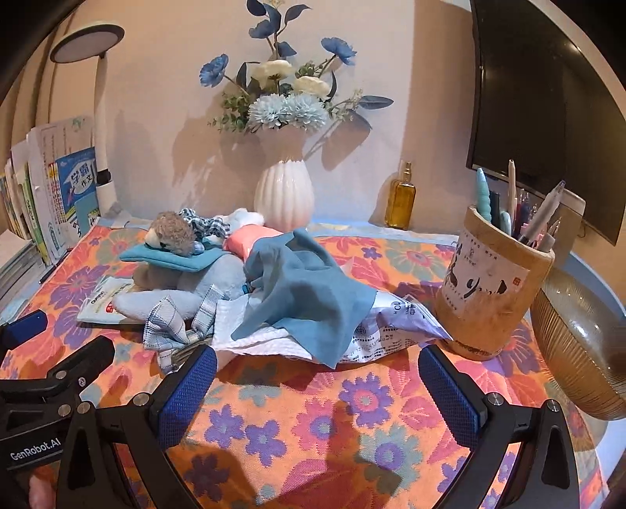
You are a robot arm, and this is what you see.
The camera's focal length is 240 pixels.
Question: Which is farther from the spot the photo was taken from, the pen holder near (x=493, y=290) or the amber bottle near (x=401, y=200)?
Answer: That's the amber bottle.

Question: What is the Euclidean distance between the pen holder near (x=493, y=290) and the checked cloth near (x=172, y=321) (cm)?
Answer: Roughly 23.3 cm in a straight line.

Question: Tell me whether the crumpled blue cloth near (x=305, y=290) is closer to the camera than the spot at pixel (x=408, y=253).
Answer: yes

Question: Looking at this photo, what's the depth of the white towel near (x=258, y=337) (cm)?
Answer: Somewhere near 13.9 cm.

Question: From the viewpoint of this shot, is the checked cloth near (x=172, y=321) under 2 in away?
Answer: no

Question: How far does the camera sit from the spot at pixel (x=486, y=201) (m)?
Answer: Its depth is about 0.165 m.

